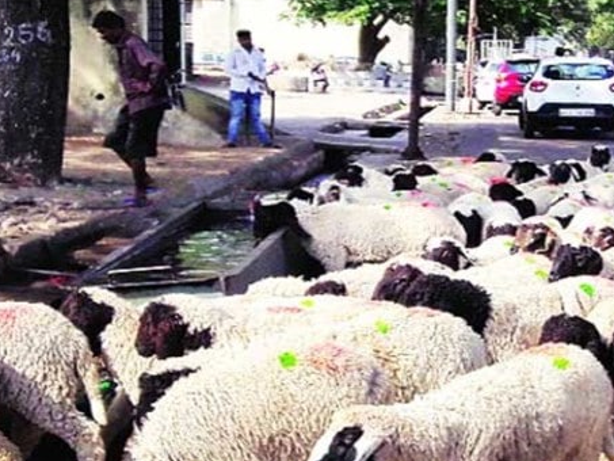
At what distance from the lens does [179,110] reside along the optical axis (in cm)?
1813

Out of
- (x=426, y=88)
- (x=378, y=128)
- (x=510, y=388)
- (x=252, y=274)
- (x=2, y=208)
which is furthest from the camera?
(x=426, y=88)

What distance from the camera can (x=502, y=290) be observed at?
20.7 feet

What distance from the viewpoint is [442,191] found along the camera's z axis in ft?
35.2

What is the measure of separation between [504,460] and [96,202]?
7769 mm

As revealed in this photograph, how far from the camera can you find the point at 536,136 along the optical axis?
23078 millimetres

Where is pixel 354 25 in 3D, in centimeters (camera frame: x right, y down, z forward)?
(168, -726, 4508)

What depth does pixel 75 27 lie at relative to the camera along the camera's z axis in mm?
17861

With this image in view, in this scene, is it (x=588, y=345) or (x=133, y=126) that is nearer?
(x=588, y=345)

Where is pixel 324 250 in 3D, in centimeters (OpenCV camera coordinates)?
(13, 14, 917)

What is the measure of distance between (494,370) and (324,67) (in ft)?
122

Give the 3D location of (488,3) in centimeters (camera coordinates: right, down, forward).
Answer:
(547, -684, 3813)

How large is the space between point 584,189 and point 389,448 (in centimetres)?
677

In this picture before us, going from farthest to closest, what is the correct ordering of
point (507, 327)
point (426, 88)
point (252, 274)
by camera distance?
point (426, 88), point (252, 274), point (507, 327)

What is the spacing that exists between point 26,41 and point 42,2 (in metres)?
0.42

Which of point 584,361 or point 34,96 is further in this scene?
point 34,96

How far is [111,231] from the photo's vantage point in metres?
11.0

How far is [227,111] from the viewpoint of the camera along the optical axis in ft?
61.4

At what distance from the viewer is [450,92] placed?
30.8m

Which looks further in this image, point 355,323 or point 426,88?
point 426,88

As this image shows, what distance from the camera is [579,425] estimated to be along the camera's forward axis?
191 inches

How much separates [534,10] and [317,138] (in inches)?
778

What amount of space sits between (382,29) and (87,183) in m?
34.8
